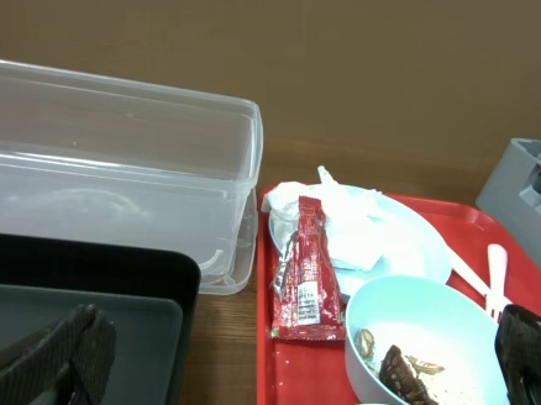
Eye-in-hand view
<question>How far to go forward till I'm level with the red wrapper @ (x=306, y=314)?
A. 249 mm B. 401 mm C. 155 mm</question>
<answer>C.</answer>
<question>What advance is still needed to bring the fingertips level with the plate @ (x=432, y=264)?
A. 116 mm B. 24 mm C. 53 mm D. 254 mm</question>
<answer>D.</answer>
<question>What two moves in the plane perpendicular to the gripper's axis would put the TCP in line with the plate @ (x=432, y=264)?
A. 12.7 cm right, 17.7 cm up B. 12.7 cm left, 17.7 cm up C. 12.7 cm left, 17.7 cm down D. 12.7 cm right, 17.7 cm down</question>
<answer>D.</answer>
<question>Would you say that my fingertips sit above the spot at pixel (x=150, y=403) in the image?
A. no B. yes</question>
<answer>B.</answer>
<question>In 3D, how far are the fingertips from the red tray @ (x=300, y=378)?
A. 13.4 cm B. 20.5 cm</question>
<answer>B.</answer>
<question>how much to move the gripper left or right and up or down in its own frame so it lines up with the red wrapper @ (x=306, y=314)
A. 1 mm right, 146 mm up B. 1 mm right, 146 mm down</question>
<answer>B.</answer>
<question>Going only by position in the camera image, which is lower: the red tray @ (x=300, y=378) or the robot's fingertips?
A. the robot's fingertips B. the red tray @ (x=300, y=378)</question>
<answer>B.</answer>
